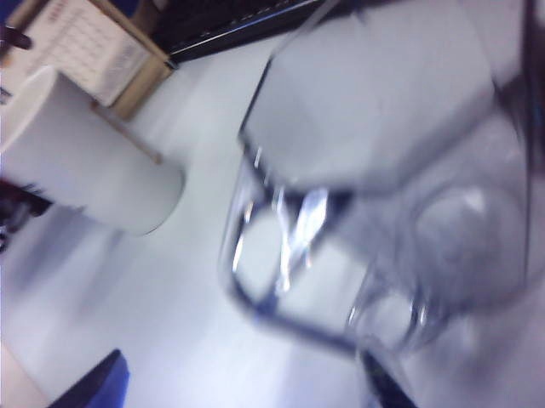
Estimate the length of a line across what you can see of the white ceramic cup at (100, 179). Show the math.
Real span: about 14.5 cm
Edges: (7, 105), (158, 226)
Apparent span = sqrt((158 - 7)^2 + (226 - 105)^2) = 193 px
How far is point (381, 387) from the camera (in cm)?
8.3
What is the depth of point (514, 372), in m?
0.134
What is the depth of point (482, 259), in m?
0.159
